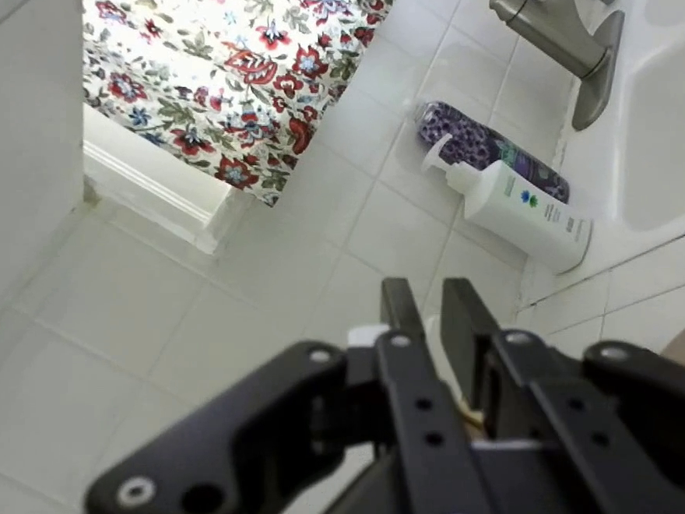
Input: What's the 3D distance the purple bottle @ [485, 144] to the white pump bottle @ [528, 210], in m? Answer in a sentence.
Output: A straight line from the purple bottle @ [485, 144] to the white pump bottle @ [528, 210] would be 0.137 m long.
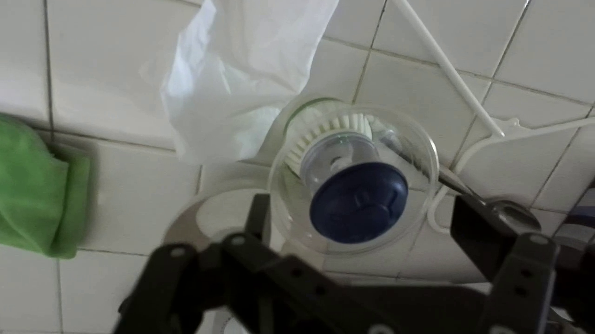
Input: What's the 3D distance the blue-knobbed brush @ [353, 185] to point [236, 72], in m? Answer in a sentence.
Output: A straight line from the blue-knobbed brush @ [353, 185] to point [236, 72] would be 0.118 m long.
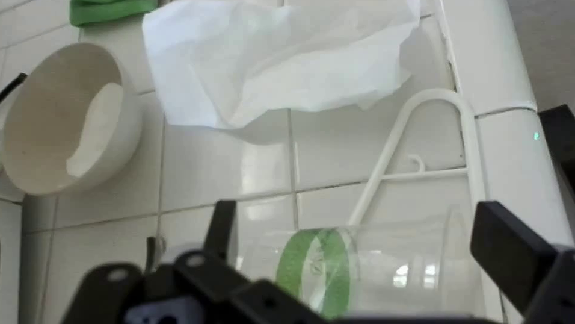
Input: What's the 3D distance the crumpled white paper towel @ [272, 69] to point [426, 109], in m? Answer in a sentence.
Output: A straight line from the crumpled white paper towel @ [272, 69] to point [426, 109] would be 0.115 m long.
